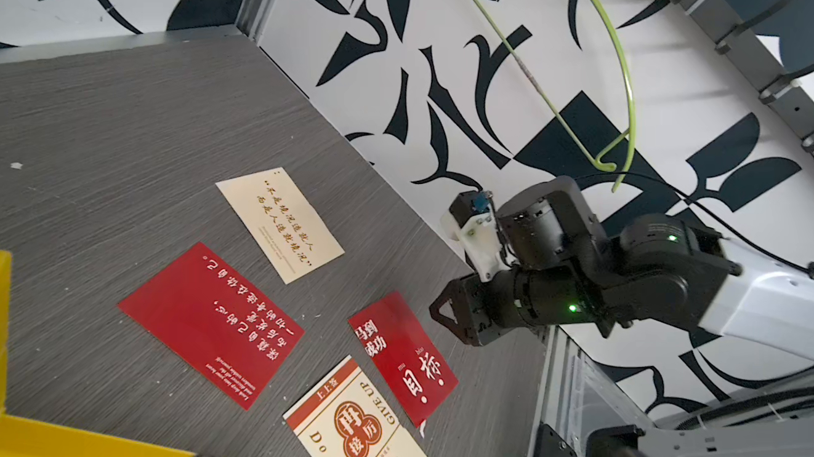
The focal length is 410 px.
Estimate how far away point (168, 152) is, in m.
0.47
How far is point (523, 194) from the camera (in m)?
0.35
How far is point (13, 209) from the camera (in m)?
0.35
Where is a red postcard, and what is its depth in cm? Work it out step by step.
Position in the image: (200, 308)
Opposite edges: (158, 273), (277, 369)
Size in pixels = √((277 - 158)² + (369 - 273)²) = 153 px
True size ≈ 14.2 cm
Distance from the camera = focal length × true size / size in pixels = 410 × 14.2 / 153 = 38.1 cm
